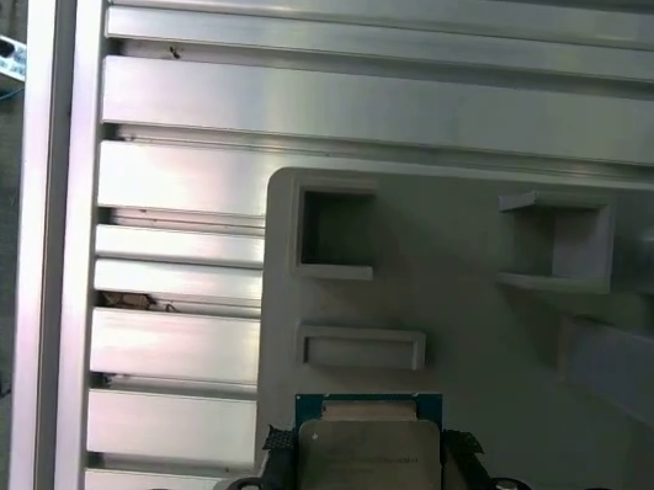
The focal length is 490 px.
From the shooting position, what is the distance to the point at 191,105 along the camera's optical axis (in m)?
0.23

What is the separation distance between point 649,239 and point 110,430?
0.888 ft

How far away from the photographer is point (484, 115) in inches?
9.05

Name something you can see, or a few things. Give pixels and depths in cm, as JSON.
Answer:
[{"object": "grey holder plate", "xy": [463, 318], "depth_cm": 22.5}, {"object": "cpu", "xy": [367, 472], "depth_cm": 14.3}]

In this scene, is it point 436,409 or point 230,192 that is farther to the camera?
point 230,192

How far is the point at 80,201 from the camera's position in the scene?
0.763 ft

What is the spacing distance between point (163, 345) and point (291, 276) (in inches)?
2.80

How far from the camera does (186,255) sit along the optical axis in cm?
23.3

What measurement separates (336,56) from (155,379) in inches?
6.97

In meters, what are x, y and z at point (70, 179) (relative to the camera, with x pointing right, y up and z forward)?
(-0.121, 0.031, 0.233)

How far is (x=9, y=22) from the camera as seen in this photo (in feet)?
3.44

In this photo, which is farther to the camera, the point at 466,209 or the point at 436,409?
the point at 466,209

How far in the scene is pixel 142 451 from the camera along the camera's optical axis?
23.4 centimetres

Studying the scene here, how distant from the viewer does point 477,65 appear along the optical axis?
0.23 metres

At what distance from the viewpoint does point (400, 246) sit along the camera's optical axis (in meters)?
0.22

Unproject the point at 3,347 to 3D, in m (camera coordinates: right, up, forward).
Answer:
(-0.709, -0.226, 1.066)

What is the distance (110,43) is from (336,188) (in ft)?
0.45
